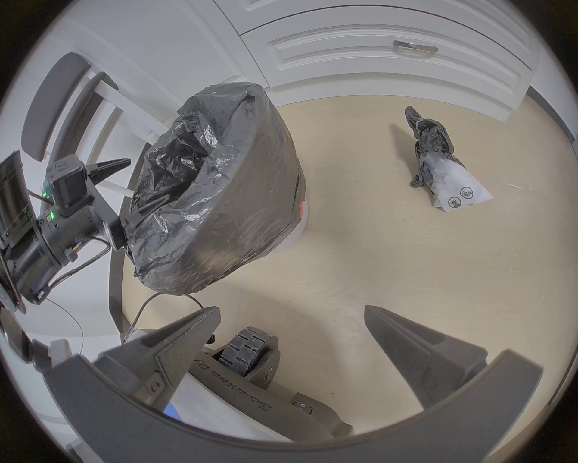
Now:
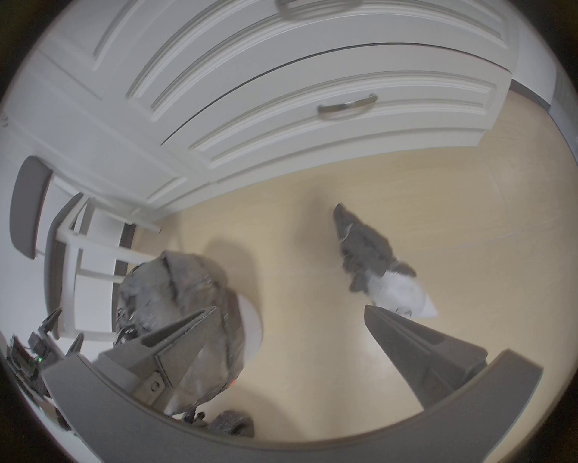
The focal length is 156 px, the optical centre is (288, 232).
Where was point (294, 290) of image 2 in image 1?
[355, 182]
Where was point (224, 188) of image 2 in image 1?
[279, 99]
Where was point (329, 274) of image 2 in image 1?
[390, 171]
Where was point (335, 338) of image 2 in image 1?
[397, 230]
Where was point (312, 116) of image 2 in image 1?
[387, 47]
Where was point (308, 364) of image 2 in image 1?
[366, 259]
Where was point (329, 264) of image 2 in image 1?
[390, 163]
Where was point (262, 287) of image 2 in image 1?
[317, 180]
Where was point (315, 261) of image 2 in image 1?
[376, 159]
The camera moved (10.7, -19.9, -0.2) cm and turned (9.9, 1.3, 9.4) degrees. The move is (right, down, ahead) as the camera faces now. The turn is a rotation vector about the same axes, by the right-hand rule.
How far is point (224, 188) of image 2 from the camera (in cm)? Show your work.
Match in image 1: (279, 99)
Lens distortion: too large to triangulate
Depth by eye: about 48.3 cm
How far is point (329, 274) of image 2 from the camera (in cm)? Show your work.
Match in image 1: (390, 171)
Lens distortion: too large to triangulate
Depth by eye: about 31.2 cm
